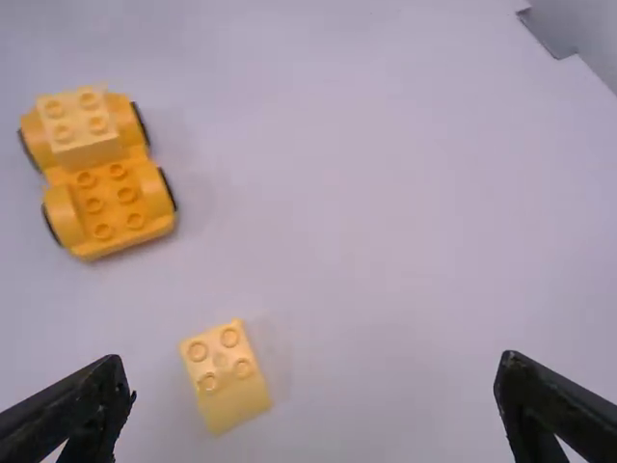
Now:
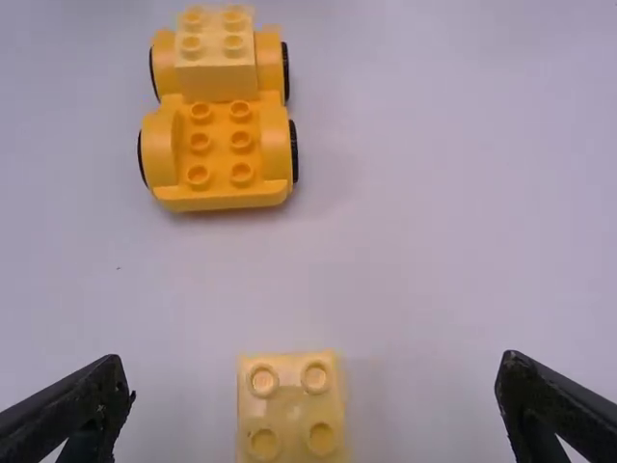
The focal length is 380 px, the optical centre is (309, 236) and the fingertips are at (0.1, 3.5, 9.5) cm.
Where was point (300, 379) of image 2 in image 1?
[220, 341]
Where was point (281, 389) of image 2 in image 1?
[210, 351]
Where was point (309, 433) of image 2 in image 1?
[235, 368]
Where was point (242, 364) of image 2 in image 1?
[181, 346]
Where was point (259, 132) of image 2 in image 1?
[139, 186]
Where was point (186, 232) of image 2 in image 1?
[103, 272]
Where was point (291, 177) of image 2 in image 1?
[173, 210]
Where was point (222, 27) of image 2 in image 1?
[81, 110]
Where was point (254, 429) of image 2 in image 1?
[200, 378]
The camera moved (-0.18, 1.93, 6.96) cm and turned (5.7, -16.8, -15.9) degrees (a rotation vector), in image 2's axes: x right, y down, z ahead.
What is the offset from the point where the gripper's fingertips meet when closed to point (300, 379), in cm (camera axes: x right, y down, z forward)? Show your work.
Same point in image 1: (220, 341)
Lens distortion: small
With the camera's turn undone = (220, 341) rotated by (-5.7, 16.8, 15.9) degrees = (300, 365)
Disparity in y = 365 - 379 = -14 px
Pixels from centre = 365 - 236 = 129 px
Depth = (focal length * move down - pixels from centre * move ahead) / disparity = (380 * 1.93 - 129 * 6.96) / (-14) = (733.4 - 897.84) / (-14) = -164.44 / (-14) = 11.7 cm
Right of the camera = (x - centre x) * depth / focal length = (300 - 309) * 11.7 / 380 = -0.3 cm
Down from the camera = (y - centre y) * depth / focal length = (379 - 236) * 11.7 / 380 = 4.4 cm
From the fingertips = (right, down, depth) - fingertips = (-0.3, 4.4, 11.7) - (0.1, 3.5, 9.5) = (-0.4, 0.9, 2.2) cm
Between the fingers? no
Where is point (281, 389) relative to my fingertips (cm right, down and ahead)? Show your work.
Same point in image 1: (210, 351)
Lens distortion: small
With the camera's turn undone = (210, 351) rotated by (-5.7, 16.8, 15.9) degrees = (289, 371)
Disparity in y = 371 - 389 = -18 px
Pixels from centre = 371 - 236 = 135 px
Depth = (focal length * move down - pixels from centre * move ahead) / disparity = (380 * 1.93 - 135 * 6.96) / (-18) = (733.4 - 939.6) / (-18) = -206.2 / (-18) = 11.5 cm
Right of the camera = (x - centre x) * depth / focal length = (281 - 309) * 11.5 / 380 = -0.8 cm
Down from the camera = (y - centre y) * depth / focal length = (389 - 236) * 11.5 / 380 = 4.6 cm
From the fingertips = (right, down, depth) - fingertips = (-0.8, 4.6, 11.5) - (0.1, 3.5, 9.5) = (-0.9, 1.1, 2.0) cm
Between the fingers? no
